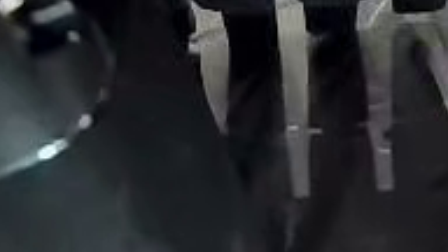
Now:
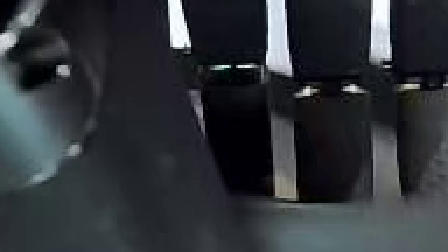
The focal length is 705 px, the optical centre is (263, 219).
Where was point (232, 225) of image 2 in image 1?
on the gripper
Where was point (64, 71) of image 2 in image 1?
on the gripper
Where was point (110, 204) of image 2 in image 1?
on the gripper
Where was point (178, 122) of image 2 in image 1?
on the gripper
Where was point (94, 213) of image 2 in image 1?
on the gripper
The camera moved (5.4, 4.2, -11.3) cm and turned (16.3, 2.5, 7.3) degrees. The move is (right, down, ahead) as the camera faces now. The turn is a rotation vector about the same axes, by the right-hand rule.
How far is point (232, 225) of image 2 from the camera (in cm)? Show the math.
Match in image 1: it moves with the camera, so can't triangulate
Depth ≈ 7.7 cm
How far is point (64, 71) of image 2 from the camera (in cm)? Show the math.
Match in image 1: it moves with the camera, so can't triangulate
Depth ≈ 5.6 cm
